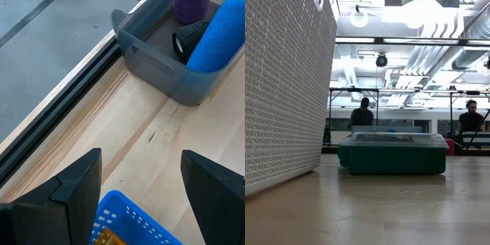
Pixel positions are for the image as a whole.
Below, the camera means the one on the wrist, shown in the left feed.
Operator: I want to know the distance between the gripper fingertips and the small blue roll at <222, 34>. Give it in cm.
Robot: 20.0 cm.
